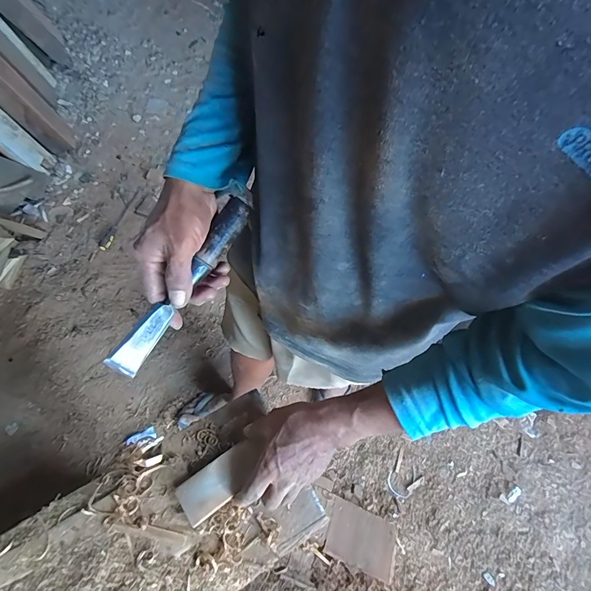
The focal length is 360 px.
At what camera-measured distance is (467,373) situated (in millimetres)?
322

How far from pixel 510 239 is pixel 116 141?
1.908 metres

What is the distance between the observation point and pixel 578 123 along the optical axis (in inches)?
5.97

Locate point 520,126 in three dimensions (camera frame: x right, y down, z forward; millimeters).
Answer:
(102, -77, 163)

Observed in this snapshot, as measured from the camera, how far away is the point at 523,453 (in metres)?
1.138

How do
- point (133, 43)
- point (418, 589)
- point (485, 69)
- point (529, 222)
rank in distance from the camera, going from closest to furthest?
point (485, 69), point (529, 222), point (418, 589), point (133, 43)

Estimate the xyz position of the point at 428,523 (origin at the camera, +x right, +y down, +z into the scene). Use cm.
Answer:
(38.7, 66.5, 104.2)

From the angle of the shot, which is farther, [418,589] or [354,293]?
[418,589]

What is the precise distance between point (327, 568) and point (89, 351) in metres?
0.983

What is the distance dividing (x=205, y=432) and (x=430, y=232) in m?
0.410

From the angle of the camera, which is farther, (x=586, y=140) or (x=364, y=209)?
(x=364, y=209)

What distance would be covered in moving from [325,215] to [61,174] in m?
1.686

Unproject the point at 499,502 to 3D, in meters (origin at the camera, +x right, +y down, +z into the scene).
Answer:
(0.613, 0.624, 1.073)

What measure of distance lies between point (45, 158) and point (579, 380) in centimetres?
191.5

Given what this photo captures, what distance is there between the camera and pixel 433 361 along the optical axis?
363 mm

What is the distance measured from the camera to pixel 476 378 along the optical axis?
31.6 cm

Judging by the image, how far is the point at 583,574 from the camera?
1013mm

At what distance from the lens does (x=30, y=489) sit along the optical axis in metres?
1.111

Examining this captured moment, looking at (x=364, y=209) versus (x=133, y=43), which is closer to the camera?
(x=364, y=209)

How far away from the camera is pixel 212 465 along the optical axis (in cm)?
46.1

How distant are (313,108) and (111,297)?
1.290 meters

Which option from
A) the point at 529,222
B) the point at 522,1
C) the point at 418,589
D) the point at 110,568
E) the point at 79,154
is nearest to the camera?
the point at 522,1

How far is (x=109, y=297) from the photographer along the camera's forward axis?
51.53 inches
